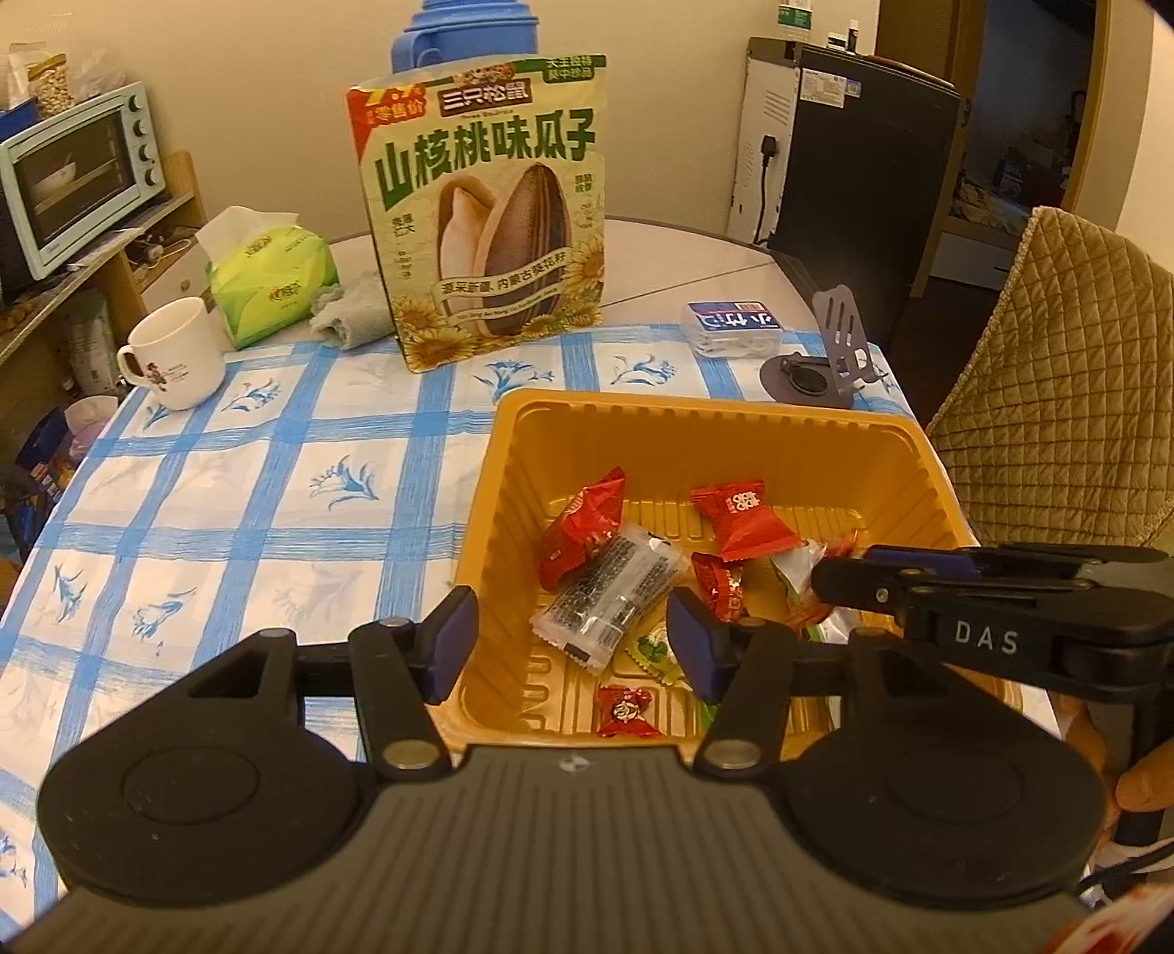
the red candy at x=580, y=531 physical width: 29 millimetres
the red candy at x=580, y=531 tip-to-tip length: 72 millimetres
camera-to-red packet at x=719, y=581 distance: 285 millimetres
